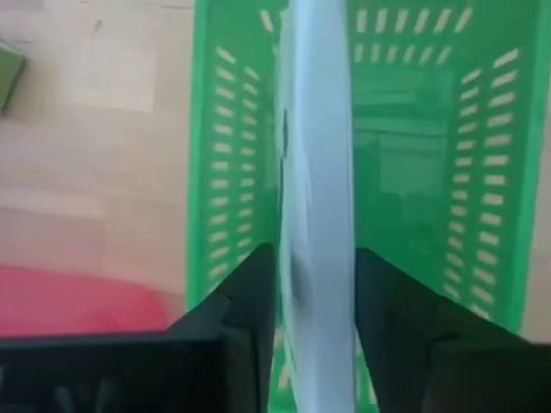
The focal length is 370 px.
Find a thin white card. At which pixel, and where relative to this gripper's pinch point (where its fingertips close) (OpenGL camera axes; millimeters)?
[312,172], offset (-5, 26, 16)

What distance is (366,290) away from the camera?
8.8 cm

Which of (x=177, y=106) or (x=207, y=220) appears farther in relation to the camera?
(x=177, y=106)

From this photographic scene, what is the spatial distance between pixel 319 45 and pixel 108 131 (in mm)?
146

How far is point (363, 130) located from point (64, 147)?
159mm

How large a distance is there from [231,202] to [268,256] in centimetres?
6.6

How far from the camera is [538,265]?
16.1 centimetres

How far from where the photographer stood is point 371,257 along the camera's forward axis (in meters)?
0.095

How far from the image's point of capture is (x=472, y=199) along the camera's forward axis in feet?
0.478

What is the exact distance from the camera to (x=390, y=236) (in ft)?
0.558

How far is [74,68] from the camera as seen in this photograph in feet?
0.657

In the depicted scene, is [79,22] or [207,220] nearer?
[207,220]

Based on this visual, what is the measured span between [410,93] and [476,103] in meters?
0.030

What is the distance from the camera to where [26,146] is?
0.211m

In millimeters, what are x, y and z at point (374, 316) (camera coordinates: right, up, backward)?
(22, -25, -83)

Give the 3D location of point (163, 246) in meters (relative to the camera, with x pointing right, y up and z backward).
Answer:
(-0.059, -0.021, -0.199)

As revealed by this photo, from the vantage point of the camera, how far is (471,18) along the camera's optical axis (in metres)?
0.140
